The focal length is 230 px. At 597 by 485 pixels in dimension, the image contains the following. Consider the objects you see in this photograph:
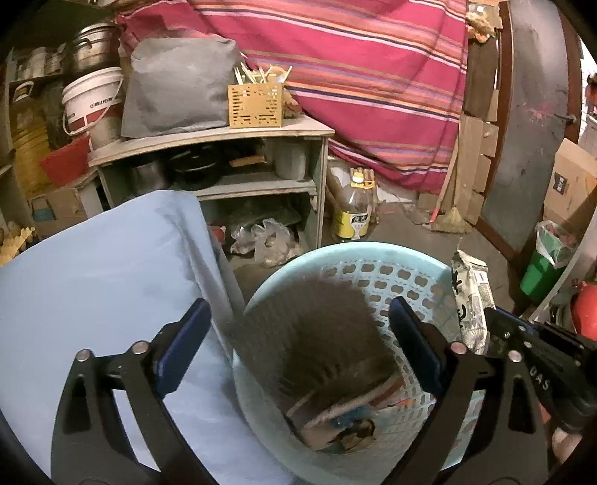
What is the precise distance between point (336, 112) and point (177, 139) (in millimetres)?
681

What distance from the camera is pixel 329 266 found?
0.249 meters

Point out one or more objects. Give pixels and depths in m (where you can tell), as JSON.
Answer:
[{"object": "broom", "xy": [454, 212], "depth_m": 1.180}, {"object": "dark ribbed cup", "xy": [313, 335]}, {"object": "light blue basket", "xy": [410, 272], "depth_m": 0.251}, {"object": "blue-covered table", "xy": [93, 269]}, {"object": "oil bottle", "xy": [355, 208], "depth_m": 0.985}]

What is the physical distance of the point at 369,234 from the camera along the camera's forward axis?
116.2 cm

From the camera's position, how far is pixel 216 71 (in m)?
0.516

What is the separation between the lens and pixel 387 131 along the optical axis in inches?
39.32

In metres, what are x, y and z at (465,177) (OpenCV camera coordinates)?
(1.101, -0.393, 1.193)

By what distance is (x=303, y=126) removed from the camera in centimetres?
63.6

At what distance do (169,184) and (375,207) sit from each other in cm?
101.0

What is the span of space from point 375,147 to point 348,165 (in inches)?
6.90

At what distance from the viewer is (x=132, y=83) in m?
0.515

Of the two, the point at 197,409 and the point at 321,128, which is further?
the point at 321,128

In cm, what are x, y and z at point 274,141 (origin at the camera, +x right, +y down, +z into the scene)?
(-8.4, -32.7, 73.4)

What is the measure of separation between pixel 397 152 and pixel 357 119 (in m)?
0.303

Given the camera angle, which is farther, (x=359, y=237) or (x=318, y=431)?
(x=359, y=237)

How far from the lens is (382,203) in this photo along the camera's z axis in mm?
1378

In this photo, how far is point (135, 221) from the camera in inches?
12.20

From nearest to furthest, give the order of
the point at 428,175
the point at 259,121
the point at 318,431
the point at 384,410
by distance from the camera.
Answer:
the point at 318,431, the point at 384,410, the point at 259,121, the point at 428,175
